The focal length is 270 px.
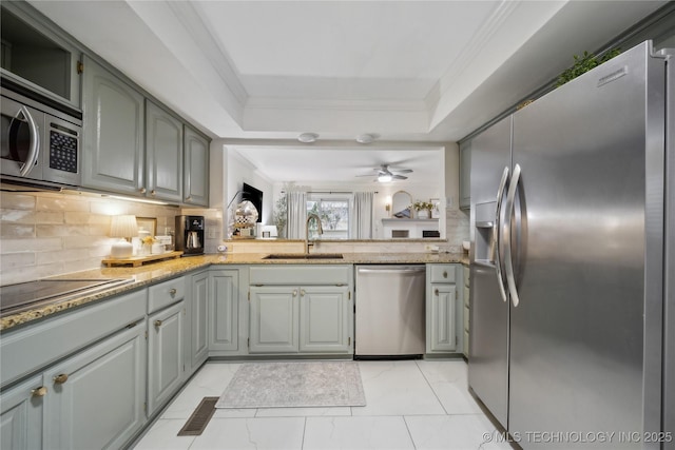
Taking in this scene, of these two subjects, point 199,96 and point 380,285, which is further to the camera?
point 380,285

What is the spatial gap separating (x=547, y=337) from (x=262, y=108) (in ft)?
8.90

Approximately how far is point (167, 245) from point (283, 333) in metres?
1.39

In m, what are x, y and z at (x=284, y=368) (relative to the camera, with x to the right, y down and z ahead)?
(-0.45, 1.20, 2.27)

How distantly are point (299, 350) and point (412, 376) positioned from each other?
965 millimetres

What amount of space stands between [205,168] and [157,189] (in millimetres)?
837

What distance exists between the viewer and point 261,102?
2.60m

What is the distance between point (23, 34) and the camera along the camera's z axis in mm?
1214

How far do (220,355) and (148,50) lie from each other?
2256 millimetres

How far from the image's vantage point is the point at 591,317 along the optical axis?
962 mm

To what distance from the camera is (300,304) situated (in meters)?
2.36

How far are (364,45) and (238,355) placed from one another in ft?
8.62

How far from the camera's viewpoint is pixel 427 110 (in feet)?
8.67

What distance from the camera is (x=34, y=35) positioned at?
1.21 m

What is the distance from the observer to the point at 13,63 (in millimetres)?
1301

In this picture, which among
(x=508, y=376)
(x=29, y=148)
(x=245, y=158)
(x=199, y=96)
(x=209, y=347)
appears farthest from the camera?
(x=245, y=158)

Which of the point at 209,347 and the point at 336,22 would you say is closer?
the point at 336,22

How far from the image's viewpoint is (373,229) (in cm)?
716

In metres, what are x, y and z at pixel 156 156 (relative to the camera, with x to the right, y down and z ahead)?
(-1.33, -0.50, 1.99)

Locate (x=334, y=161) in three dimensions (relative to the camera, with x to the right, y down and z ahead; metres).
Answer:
(-0.05, -1.19, 5.08)

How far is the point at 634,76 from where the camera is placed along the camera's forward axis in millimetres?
825

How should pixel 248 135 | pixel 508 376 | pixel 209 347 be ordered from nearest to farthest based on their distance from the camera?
pixel 508 376, pixel 209 347, pixel 248 135

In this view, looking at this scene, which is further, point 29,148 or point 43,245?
point 43,245
